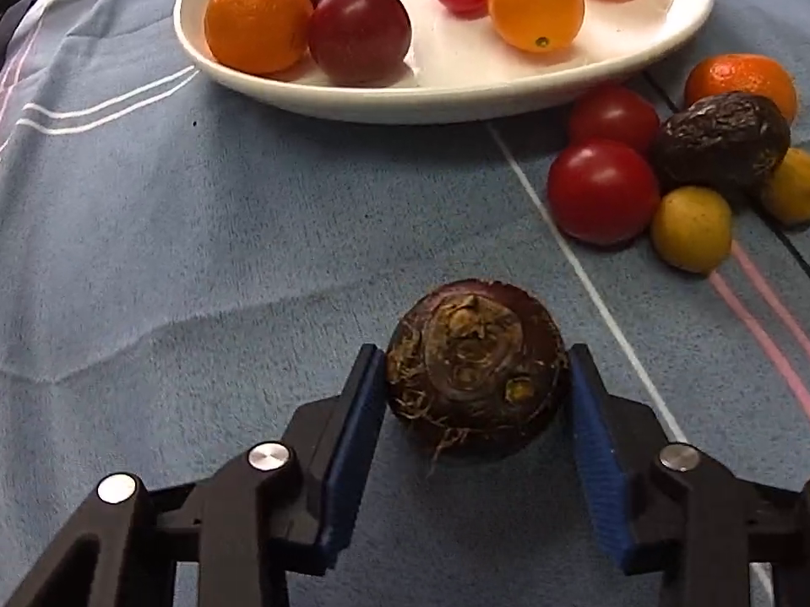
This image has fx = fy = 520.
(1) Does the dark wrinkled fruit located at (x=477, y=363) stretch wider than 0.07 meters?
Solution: No.
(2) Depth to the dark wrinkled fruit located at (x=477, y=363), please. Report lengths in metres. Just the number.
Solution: 0.105
